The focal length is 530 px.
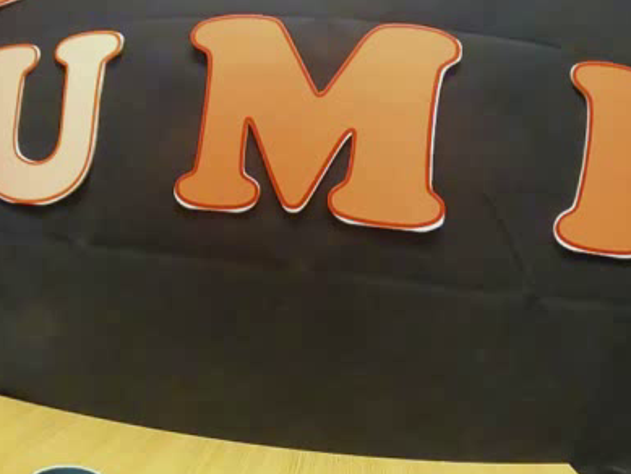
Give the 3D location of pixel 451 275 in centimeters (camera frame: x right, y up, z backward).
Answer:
(17.3, -5.2, -63.9)

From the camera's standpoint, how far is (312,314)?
66.9 cm

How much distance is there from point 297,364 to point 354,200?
259mm

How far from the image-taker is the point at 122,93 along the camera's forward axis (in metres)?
0.675

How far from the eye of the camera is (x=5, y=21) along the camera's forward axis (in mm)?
704

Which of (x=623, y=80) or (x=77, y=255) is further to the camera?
(x=77, y=255)

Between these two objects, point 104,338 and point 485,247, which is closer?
point 485,247

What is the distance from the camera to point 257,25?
0.639 meters

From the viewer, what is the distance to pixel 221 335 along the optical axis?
689 millimetres

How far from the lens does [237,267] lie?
67.7 centimetres

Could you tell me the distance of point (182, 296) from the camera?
2.269ft

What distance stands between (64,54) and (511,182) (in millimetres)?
670

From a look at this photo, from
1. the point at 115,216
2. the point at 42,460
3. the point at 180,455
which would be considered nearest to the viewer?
the point at 42,460

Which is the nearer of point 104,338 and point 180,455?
point 180,455

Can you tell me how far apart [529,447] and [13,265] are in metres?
0.853

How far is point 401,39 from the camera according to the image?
61.6 centimetres

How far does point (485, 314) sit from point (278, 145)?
36.1cm

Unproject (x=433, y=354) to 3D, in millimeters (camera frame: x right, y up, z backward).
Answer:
(157, -173, -652)

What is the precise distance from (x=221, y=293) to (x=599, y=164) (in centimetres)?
53.4

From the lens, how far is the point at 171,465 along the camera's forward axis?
1.876ft

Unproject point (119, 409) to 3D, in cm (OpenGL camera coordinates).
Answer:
(-30.8, -29.8, -72.4)

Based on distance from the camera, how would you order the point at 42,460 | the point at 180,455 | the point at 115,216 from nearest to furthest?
1. the point at 42,460
2. the point at 180,455
3. the point at 115,216

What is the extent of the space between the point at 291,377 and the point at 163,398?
0.204m
